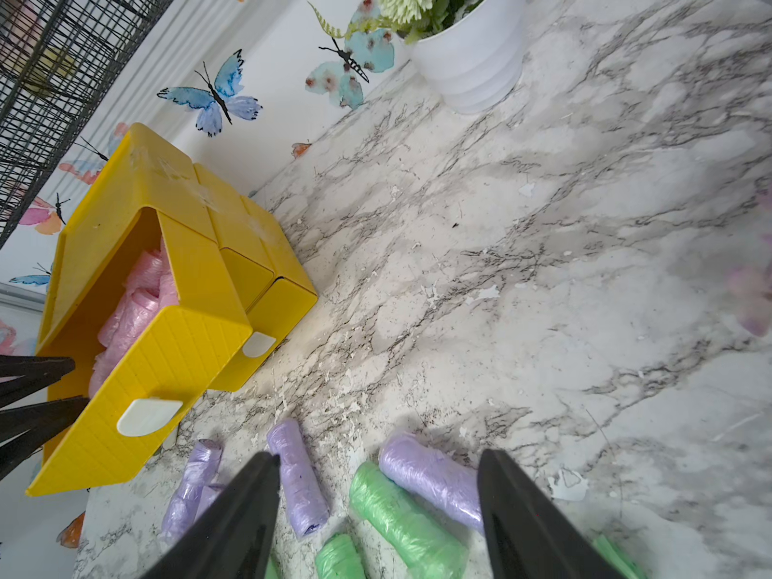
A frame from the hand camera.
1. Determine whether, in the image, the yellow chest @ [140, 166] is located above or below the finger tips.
above
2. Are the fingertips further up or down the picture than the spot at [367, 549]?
up
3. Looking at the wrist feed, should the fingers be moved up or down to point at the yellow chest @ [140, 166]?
up
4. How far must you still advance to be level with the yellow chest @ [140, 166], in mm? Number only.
263
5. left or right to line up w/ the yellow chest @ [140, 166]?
left
